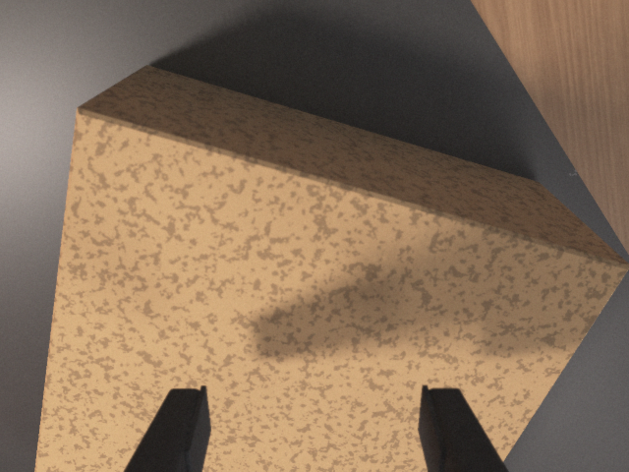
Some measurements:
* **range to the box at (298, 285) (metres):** 0.116
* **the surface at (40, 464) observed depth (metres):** 0.138
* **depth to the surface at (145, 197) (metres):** 0.106
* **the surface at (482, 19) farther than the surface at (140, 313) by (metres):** 0.023
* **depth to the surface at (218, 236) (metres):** 0.110
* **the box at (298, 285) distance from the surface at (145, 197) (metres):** 0.036
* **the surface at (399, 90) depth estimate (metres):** 0.149
